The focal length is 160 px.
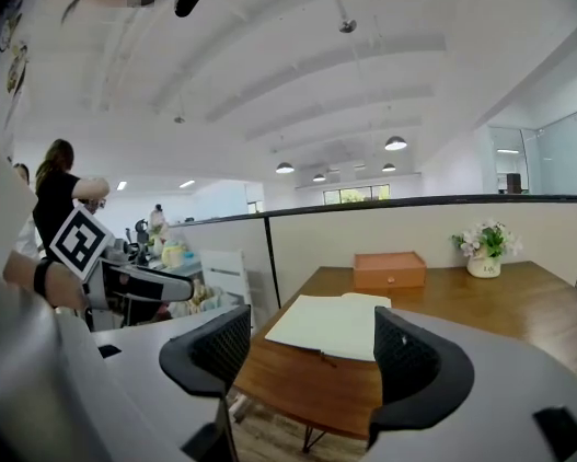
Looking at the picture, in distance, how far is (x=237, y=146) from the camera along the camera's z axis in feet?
15.579

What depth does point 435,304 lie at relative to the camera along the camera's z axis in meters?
0.319

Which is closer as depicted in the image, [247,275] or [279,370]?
[279,370]

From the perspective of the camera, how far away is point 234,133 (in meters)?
4.372

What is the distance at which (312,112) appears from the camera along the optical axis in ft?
11.868

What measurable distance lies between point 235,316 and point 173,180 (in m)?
5.960

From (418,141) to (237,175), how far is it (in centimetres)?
555.5

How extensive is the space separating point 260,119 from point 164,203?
3.857 metres

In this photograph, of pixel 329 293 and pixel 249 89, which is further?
pixel 249 89

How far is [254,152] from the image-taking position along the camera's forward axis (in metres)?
5.227

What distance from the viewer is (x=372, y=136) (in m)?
4.171

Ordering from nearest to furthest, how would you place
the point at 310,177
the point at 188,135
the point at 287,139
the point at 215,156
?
the point at 188,135 → the point at 215,156 → the point at 287,139 → the point at 310,177

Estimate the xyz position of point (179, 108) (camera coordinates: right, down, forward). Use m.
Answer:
(-2.509, -2.664, 2.849)

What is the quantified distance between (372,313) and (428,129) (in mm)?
4978

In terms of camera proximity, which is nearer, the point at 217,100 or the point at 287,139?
the point at 217,100

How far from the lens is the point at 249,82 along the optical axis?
8.576 ft

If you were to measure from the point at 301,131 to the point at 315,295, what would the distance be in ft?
16.426

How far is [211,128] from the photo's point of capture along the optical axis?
403.8 centimetres

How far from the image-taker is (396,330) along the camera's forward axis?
0.198 feet

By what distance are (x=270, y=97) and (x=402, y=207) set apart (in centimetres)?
396.7

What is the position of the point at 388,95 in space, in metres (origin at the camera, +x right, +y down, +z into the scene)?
(2.192, -3.111, 2.685)

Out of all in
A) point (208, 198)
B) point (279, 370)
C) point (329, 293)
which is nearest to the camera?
point (279, 370)

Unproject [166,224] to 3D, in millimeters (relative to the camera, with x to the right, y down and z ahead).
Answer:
(-1030, -46, 1253)
